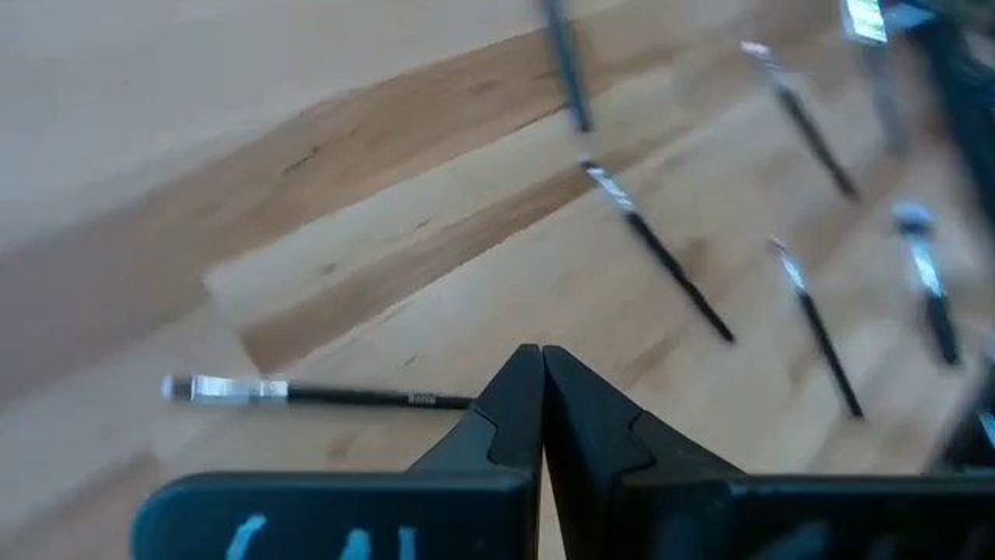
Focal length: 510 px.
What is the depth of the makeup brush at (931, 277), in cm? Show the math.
Real span ≈ 14.1 cm
Opposite edges: (907, 202), (959, 360)
Span in pixels = sqrt((959 - 907)^2 + (360 - 202)^2) = 166 px
Depth = focal length * real span / span in pixels = 510 * 14.1 / 166 = 43.3 cm
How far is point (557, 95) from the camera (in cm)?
25.9
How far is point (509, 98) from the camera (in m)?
0.246
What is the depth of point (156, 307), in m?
0.171
